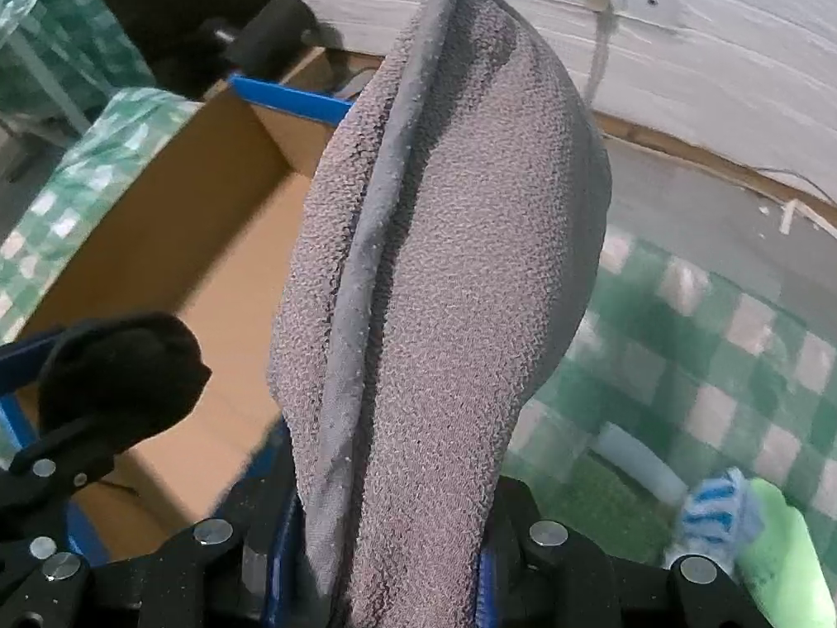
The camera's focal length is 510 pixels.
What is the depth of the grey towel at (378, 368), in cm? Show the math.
Physical span ≈ 4.8 cm
Opposite edges: (273, 346), (527, 400)
Span in pixels = √((527 − 273)² + (400 − 346)²) = 260 px
Depth = focal length × physical span ÷ span in pixels = 510 × 4.8 ÷ 260 = 9.4 cm
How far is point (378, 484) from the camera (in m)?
0.085
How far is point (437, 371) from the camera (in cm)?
8.7
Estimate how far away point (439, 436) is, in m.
0.085
